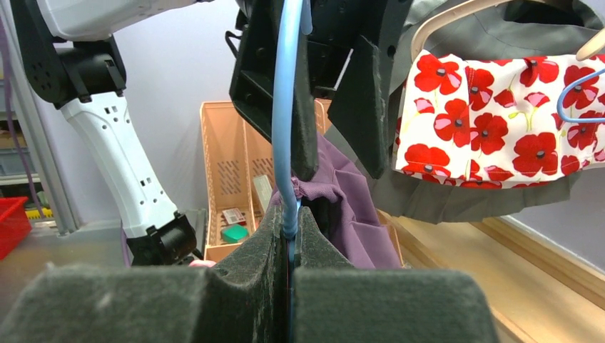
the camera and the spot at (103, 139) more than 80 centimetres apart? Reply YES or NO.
NO.

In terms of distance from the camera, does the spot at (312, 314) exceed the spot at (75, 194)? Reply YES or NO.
NO.

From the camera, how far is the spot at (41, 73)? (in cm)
Roughly 36.4 centimetres.

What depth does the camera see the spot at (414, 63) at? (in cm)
Roughly 40.5 centimetres.

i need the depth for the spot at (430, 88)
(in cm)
Roughly 39.0 centimetres.

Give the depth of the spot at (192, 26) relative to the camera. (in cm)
Roughly 61.8 centimetres.

